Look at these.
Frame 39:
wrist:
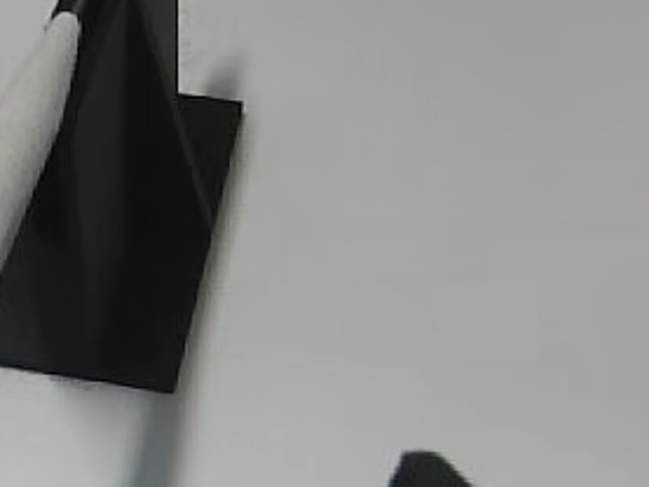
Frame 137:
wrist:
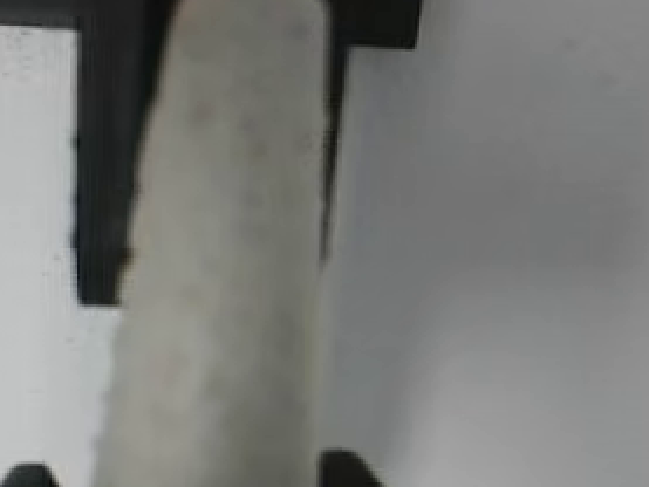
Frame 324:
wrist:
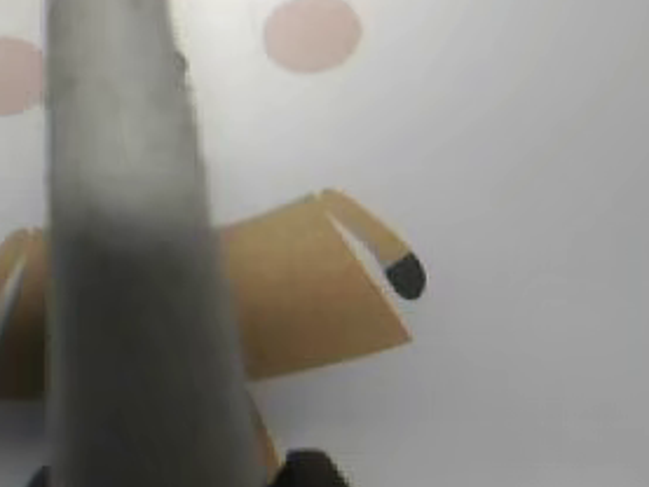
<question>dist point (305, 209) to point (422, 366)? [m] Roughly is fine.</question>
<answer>0.03</answer>
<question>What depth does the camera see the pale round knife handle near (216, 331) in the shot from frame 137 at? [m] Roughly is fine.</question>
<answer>0.08</answer>
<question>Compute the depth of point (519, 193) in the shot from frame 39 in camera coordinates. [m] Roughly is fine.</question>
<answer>0.49</answer>
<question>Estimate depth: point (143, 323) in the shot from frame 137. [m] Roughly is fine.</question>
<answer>0.08</answer>
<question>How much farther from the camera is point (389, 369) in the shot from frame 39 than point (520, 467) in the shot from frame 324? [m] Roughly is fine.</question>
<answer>0.26</answer>
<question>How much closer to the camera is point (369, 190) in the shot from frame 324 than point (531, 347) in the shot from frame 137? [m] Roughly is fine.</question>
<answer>0.08</answer>
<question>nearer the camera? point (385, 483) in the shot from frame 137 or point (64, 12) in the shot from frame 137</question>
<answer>point (64, 12) in the shot from frame 137</answer>
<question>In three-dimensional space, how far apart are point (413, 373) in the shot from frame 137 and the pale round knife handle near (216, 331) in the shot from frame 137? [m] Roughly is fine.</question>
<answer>0.16</answer>
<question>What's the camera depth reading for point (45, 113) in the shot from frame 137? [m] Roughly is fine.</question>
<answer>0.21</answer>
